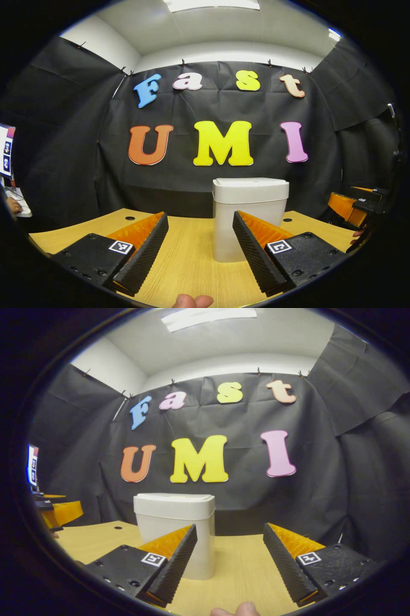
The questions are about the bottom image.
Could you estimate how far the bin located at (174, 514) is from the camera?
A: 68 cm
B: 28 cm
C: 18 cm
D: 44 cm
B: 28 cm
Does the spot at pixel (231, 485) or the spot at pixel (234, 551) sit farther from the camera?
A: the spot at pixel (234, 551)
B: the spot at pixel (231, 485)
B: the spot at pixel (231, 485)
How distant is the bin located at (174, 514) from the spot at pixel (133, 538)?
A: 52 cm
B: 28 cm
A: 52 cm
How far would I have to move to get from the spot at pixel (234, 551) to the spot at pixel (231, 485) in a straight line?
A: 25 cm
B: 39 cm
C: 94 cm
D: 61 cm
B: 39 cm
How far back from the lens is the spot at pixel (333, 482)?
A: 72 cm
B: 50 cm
B: 50 cm
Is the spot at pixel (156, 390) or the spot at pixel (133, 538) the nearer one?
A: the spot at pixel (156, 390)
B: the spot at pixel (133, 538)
B: the spot at pixel (133, 538)
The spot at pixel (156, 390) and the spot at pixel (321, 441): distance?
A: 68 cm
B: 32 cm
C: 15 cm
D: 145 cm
D: 145 cm
